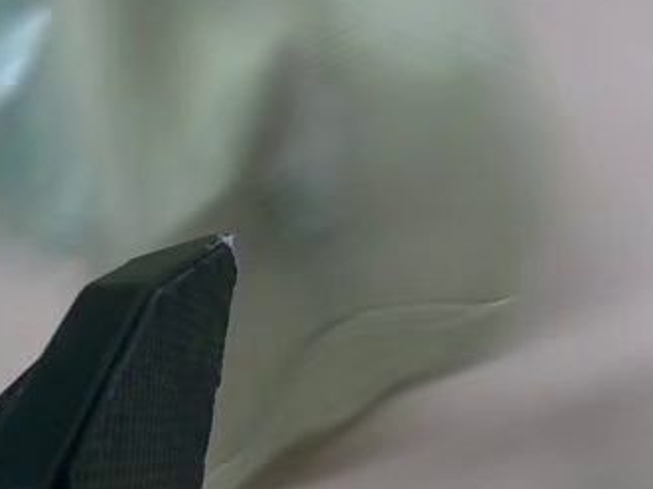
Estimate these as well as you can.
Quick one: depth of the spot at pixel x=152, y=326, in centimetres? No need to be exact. 8cm
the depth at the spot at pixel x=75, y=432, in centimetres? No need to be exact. 6cm
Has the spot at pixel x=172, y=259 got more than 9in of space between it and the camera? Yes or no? no
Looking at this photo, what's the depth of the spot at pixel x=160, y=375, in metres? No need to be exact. 0.08m
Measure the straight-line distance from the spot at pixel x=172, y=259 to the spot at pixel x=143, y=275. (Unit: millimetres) 7mm
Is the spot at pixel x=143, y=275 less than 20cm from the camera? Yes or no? yes
